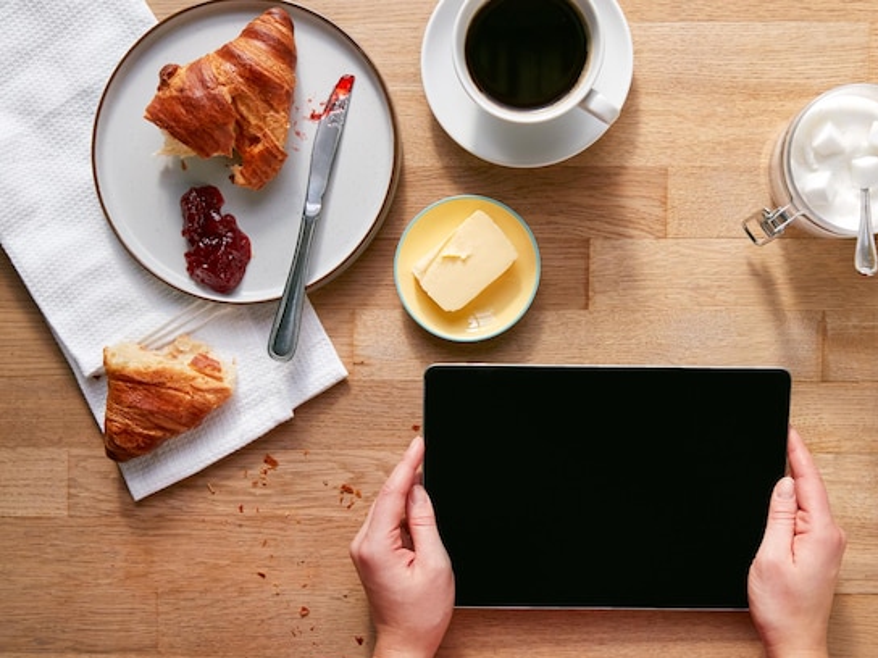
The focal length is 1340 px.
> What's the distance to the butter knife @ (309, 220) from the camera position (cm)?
93.2 centimetres from the camera.
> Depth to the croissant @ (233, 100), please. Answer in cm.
Roughly 90.8 centimetres.
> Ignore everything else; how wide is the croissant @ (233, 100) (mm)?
Around 94 millimetres across.
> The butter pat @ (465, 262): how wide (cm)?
Maybe 4.4 centimetres.
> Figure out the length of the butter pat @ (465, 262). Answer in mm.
Looks like 67 millimetres.
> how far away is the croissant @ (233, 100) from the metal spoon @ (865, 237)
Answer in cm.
Approximately 43.7 centimetres.
